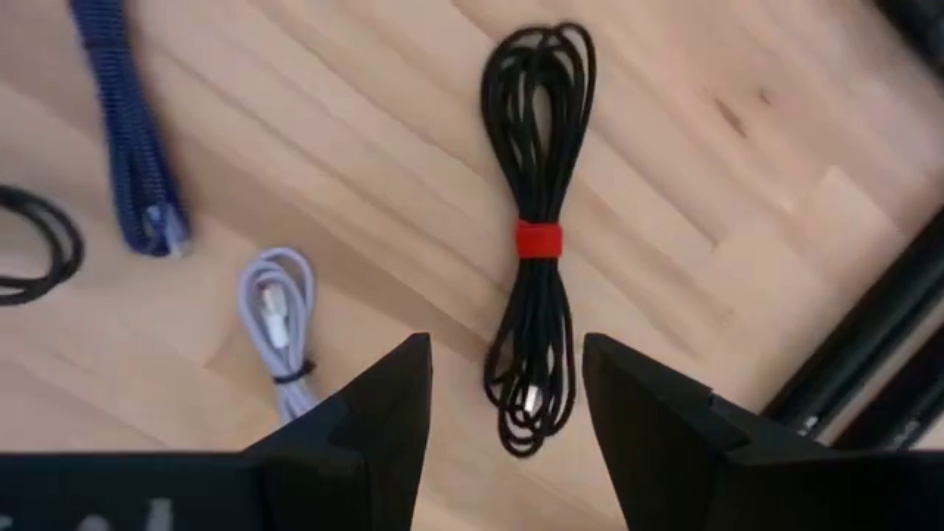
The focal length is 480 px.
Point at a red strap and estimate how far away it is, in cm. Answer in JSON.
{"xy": [539, 236], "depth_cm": 22.5}
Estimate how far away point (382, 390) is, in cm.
7.5
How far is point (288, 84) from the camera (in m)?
0.212
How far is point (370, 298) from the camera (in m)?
0.237
